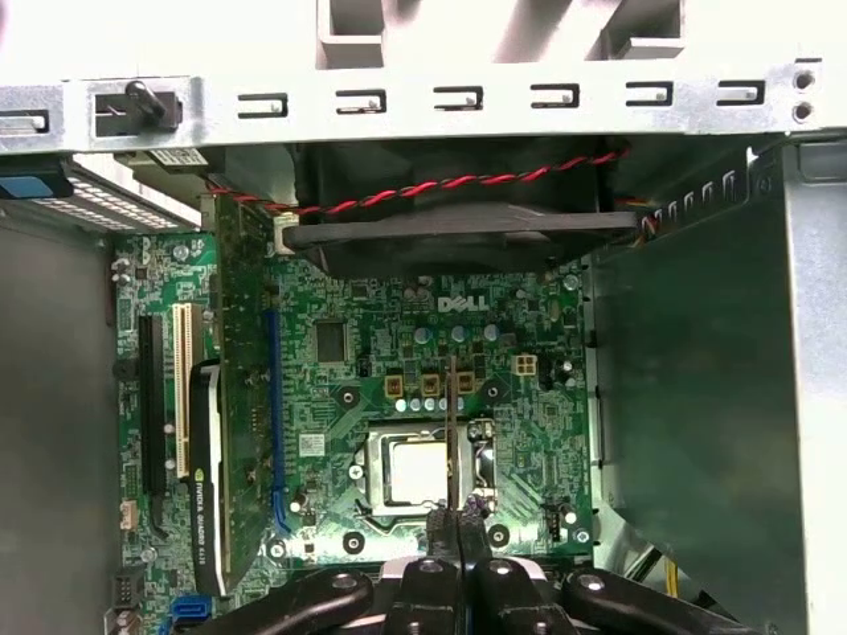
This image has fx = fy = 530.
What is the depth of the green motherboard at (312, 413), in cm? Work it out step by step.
Physical span ≈ 24.3 cm
Opposite edges: (120, 422), (586, 402)
Span in the image = √((586 - 120)² + (422 - 402)²) = 466 px
Distance from the camera = focal length × physical span / span in the image = 530 × 24.3 / 466 = 27.6 cm
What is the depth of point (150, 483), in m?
0.262
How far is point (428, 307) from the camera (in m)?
0.274
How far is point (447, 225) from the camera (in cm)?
13.1
